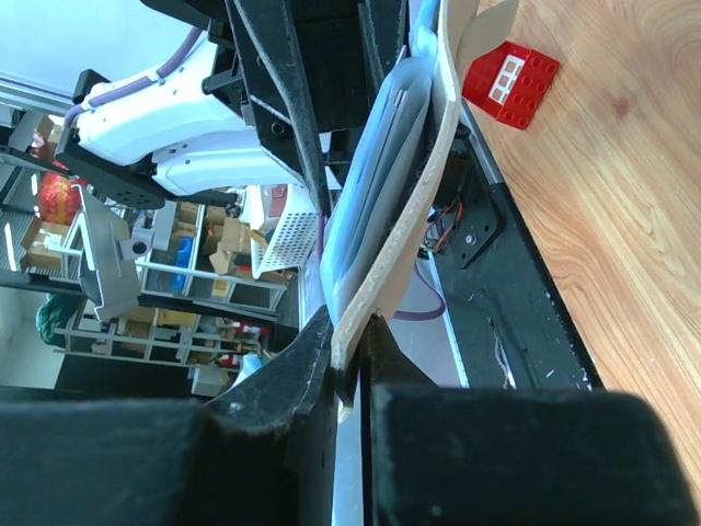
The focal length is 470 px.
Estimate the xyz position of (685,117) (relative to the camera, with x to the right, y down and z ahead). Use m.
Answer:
(0.209, -0.090, 0.280)

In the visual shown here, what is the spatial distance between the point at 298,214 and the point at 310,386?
2.625 ft

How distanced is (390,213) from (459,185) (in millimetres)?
386

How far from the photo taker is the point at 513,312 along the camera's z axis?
39.2 centimetres

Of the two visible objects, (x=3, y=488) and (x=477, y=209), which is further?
(x=477, y=209)

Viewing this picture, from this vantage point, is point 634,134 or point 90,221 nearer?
point 634,134

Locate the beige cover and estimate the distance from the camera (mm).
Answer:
(426,176), 112 mm

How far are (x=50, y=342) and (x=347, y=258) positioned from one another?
210.51 inches

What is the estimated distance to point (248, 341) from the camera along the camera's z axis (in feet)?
15.73

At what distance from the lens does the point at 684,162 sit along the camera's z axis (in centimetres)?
27.5

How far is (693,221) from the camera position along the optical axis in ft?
0.87

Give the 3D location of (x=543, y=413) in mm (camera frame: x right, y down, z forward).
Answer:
(14, 11, 33)

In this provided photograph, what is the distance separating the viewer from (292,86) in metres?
0.17

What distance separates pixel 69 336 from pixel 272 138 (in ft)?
17.13

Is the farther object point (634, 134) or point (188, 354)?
point (188, 354)

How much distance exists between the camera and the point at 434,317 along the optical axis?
1.644ft

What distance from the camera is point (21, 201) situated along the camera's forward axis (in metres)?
4.37

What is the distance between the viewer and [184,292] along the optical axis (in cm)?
447.1
